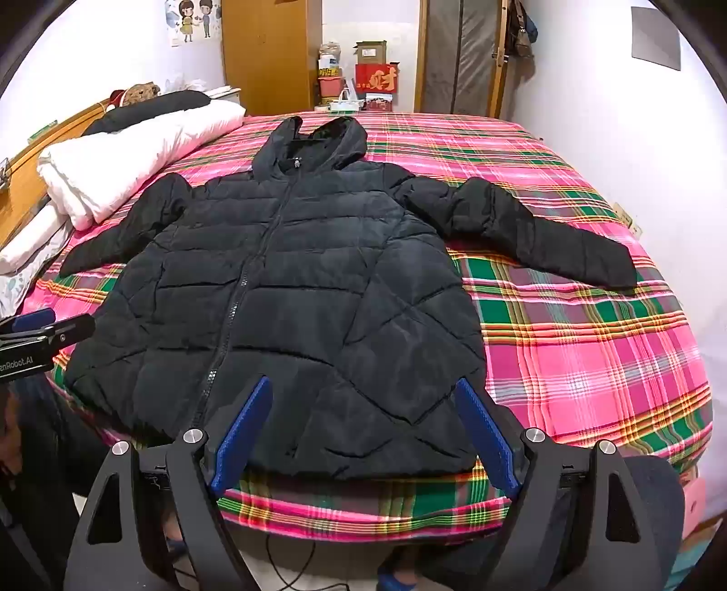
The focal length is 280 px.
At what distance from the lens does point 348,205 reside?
415mm

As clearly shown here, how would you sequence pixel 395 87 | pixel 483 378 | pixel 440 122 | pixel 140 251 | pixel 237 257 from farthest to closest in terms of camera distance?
pixel 395 87 → pixel 440 122 → pixel 140 251 → pixel 237 257 → pixel 483 378

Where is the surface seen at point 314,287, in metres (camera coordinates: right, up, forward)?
(-0.050, 0.018, 0.291)

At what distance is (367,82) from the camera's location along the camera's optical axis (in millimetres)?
2016

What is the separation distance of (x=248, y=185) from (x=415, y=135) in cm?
61.2

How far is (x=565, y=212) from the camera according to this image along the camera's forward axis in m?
0.444

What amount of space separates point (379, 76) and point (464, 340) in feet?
9.061

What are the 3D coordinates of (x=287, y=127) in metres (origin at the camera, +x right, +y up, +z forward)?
(-0.181, 0.433, 0.569)

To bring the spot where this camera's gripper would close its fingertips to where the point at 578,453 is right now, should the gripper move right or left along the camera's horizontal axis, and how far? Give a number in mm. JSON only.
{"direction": "right", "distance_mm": 66}

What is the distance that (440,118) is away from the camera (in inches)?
39.34

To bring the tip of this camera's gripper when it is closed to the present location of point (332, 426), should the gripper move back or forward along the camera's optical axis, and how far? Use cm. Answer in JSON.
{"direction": "forward", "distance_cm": 7.4}

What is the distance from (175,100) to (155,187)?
0.699 metres

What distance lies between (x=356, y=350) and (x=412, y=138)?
0.797 m

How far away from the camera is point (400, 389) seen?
0.218 metres

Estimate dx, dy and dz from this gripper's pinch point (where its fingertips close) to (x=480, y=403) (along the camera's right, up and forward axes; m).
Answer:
(0.042, 0.001, -0.040)

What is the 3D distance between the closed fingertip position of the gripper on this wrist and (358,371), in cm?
10.6

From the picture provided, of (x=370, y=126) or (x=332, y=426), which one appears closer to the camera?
(x=332, y=426)

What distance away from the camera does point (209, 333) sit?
259 mm

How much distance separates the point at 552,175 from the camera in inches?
21.73

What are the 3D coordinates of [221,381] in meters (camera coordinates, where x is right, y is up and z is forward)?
(-0.129, -0.071, 0.228)

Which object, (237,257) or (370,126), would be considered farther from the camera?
(370,126)

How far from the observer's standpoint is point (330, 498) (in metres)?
0.192

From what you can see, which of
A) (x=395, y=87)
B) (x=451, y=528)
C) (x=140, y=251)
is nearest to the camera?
(x=451, y=528)

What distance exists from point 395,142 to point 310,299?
68.7cm

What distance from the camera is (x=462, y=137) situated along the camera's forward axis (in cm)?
78.8

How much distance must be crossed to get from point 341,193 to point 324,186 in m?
0.043
